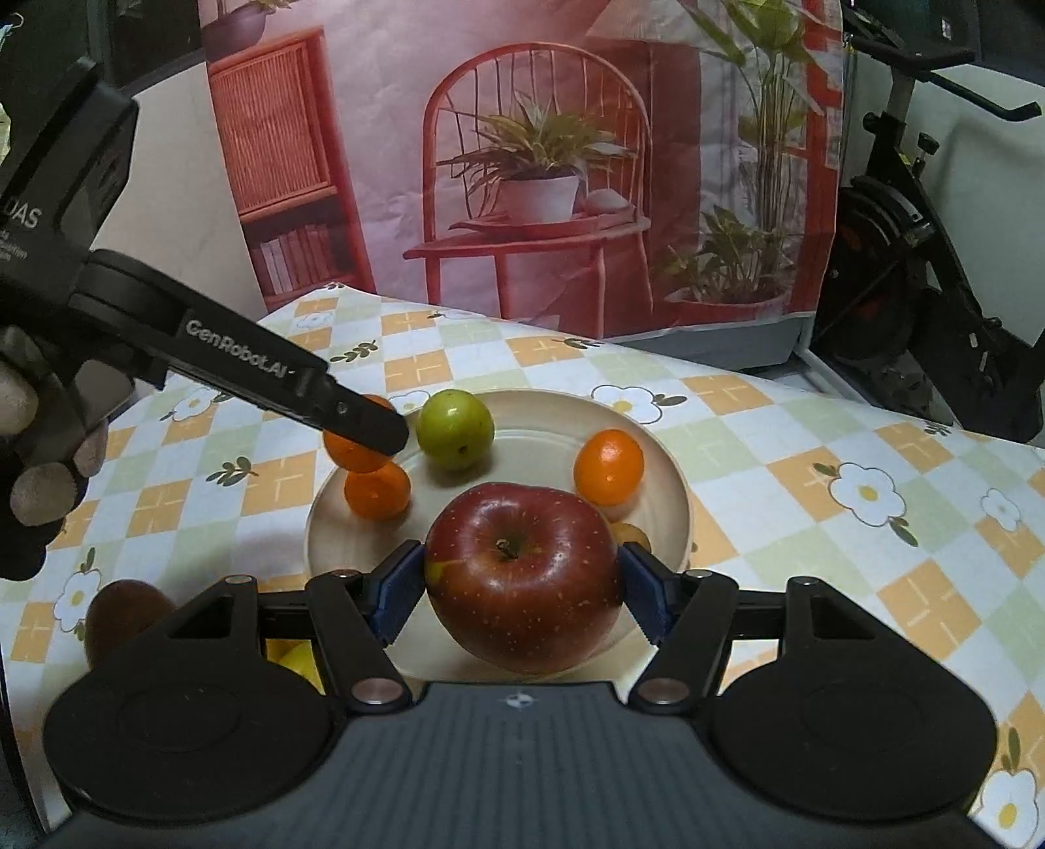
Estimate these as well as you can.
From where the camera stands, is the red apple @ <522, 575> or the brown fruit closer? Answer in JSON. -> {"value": "red apple"}
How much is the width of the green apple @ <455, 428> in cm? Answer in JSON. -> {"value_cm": 4.5}
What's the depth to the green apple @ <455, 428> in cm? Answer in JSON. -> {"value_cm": 27.3}
